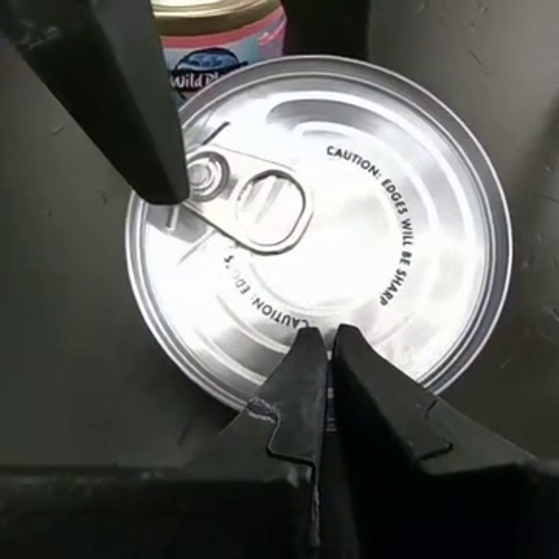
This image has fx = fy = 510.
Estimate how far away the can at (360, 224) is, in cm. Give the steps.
Physical size ≈ 8.4 cm
Endpoints: (127, 242), (506, 213)
Apparent size = √((506 - 127)² + (242 - 213)²) = 380 px
Depth = focal length × physical size / apparent size = 510 × 8.4 / 380 = 11.3 cm
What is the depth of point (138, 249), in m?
0.112
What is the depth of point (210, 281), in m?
0.110
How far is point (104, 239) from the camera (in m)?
0.141
